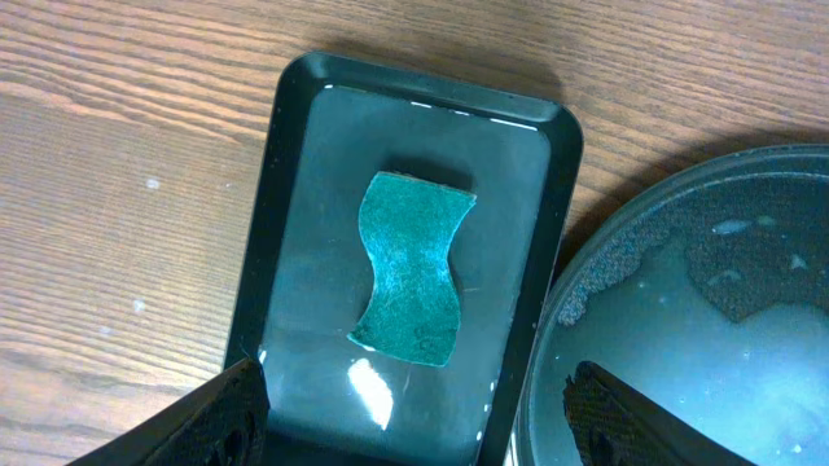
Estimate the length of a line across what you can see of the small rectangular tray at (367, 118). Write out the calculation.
Actual span ≈ 19.0 cm
Edge pixels: (247, 248), (540, 310)
Span in pixels = sqrt((540 - 247)^2 + (310 - 248)^2) = 299 px
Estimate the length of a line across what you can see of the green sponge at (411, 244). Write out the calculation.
Actual span ≈ 11.7 cm
Edge pixels: (398, 357), (420, 180)
Span in pixels = sqrt((420 - 398)^2 + (357 - 180)^2) = 178 px
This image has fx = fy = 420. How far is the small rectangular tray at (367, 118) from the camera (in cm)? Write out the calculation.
Distance = focal length * actual span / span in pixels = 420 * 19.0 / 299 = 26.7 cm
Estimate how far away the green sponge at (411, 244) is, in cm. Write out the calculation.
Distance = focal length * actual span / span in pixels = 420 * 11.7 / 178 = 27.6 cm
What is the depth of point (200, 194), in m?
0.301
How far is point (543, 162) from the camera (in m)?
0.286
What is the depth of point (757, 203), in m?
0.278
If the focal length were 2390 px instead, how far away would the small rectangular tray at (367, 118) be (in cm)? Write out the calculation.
Distance = focal length * actual span / span in pixels = 2390 * 19.0 / 299 = 151.9 cm
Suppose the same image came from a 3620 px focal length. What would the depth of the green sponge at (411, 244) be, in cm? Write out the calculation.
Distance = focal length * actual span / span in pixels = 3620 * 11.7 / 178 = 237.9 cm
